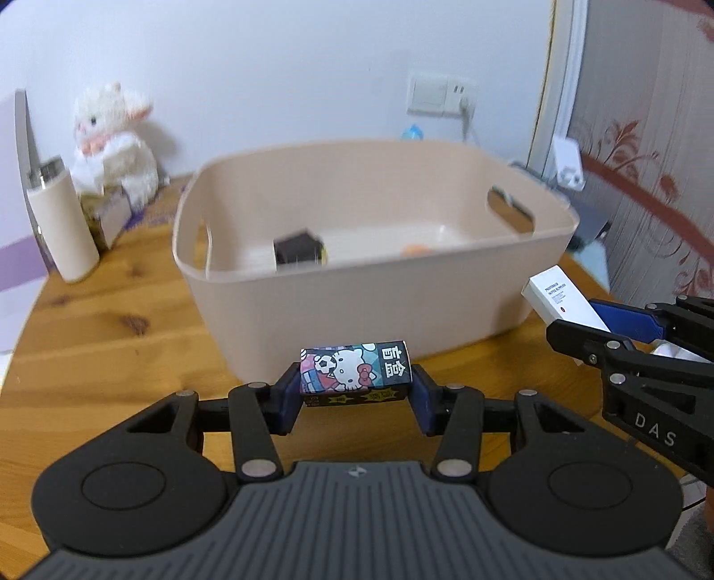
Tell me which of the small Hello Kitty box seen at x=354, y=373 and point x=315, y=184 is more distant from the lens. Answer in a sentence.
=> Of the small Hello Kitty box seen at x=354, y=373 and point x=315, y=184, the camera is farther from point x=315, y=184.
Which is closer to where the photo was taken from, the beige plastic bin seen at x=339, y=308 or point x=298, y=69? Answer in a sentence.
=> Of the beige plastic bin seen at x=339, y=308 and point x=298, y=69, the camera is closer to the beige plastic bin seen at x=339, y=308.
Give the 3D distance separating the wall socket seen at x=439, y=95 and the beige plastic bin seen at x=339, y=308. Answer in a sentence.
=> In the real scene, the wall socket seen at x=439, y=95 and the beige plastic bin seen at x=339, y=308 are separated by 653 millimeters, point to point.
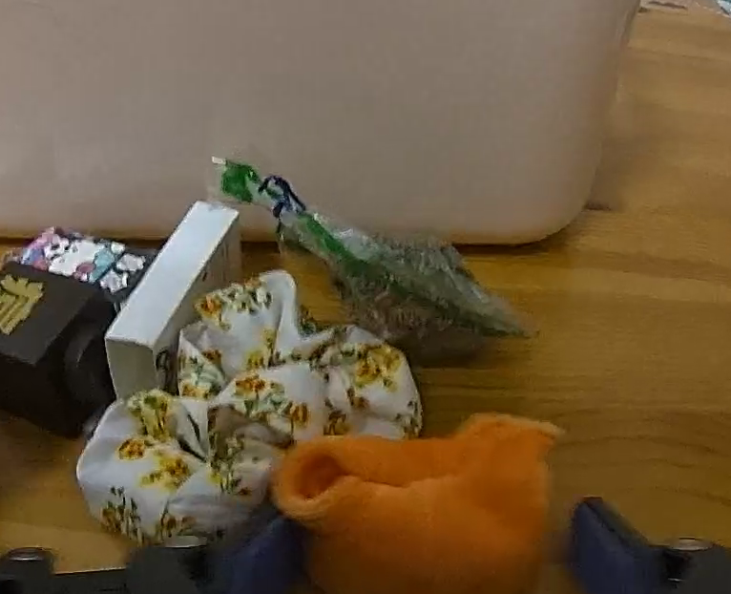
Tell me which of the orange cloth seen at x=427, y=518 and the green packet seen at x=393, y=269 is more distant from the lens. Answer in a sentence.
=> Of the orange cloth seen at x=427, y=518 and the green packet seen at x=393, y=269, the camera is farther from the green packet.
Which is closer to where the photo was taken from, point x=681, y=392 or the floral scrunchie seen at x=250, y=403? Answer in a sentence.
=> Of point x=681, y=392 and the floral scrunchie seen at x=250, y=403, the camera is closer to the floral scrunchie seen at x=250, y=403.
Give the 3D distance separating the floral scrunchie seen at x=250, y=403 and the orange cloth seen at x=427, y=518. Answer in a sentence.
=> In the real scene, the floral scrunchie seen at x=250, y=403 and the orange cloth seen at x=427, y=518 are separated by 53 millimeters, point to point.
